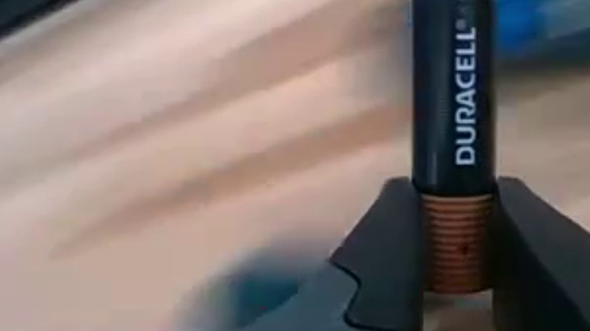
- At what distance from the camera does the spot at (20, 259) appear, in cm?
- About 37.5cm from the camera.
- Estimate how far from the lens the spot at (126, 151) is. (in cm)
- Around 34.4cm.
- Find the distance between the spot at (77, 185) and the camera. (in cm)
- The camera is 35.9cm from the spot at (77, 185).
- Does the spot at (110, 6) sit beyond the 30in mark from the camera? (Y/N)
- N.
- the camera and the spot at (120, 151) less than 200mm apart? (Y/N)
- N.
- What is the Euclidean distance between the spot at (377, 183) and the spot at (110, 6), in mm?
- 187mm or so.
